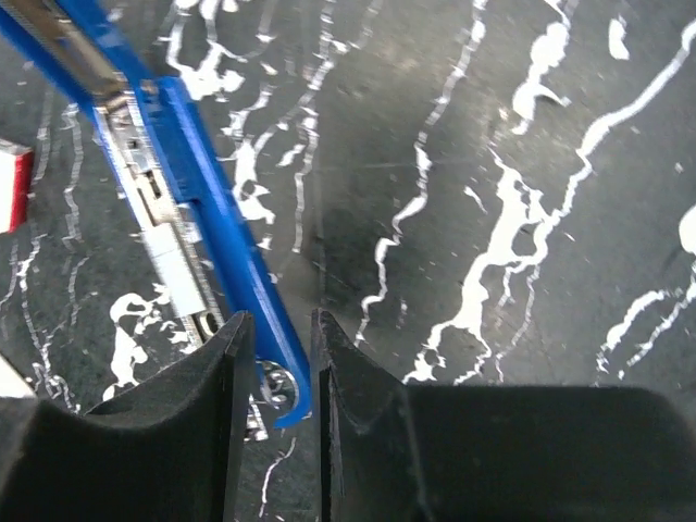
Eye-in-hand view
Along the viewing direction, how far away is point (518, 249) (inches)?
7.0 inches.
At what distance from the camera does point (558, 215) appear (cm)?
17.2 centimetres.
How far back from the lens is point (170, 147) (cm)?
16.4 centimetres.
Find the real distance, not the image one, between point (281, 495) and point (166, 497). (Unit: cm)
18.9 centimetres.
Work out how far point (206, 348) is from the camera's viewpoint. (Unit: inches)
4.2 inches.
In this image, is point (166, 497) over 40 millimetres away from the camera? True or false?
True.
